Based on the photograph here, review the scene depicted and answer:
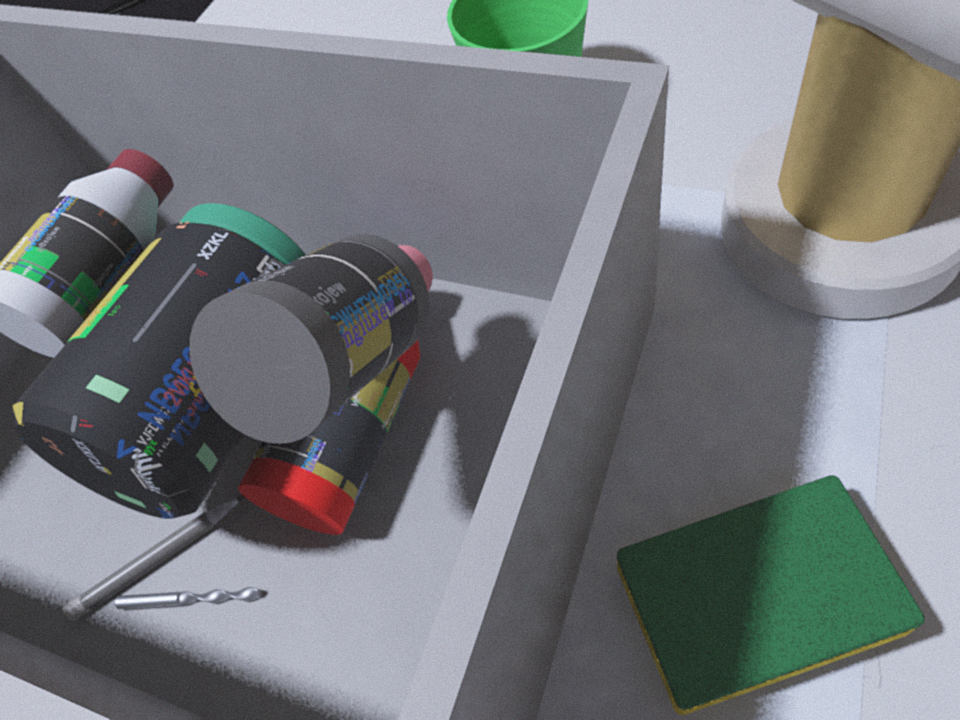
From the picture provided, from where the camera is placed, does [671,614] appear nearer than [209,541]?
Yes

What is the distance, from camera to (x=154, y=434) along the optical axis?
31.3cm

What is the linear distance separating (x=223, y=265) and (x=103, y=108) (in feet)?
0.591

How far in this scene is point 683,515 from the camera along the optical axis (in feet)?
1.267

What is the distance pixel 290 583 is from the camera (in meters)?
0.397

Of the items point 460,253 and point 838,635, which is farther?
point 460,253

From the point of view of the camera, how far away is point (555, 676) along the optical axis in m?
0.356

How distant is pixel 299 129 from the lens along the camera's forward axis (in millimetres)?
407

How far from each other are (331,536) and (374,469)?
0.140 ft

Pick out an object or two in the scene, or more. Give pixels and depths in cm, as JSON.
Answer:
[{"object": "jar", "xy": [140, 370], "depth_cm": 31.8}, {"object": "bottle", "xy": [80, 251], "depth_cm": 35.3}]

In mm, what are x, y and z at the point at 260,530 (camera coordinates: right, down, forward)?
(-120, 93, 416)

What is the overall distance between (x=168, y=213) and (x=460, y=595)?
421 mm

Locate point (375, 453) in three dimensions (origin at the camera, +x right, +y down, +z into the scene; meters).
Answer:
(-0.055, 0.049, 0.401)

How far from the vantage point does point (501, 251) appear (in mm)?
439

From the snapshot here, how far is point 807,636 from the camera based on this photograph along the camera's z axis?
326 millimetres

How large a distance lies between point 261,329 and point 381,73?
0.486ft

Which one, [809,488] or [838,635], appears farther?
[809,488]

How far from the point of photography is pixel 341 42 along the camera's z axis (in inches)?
14.01
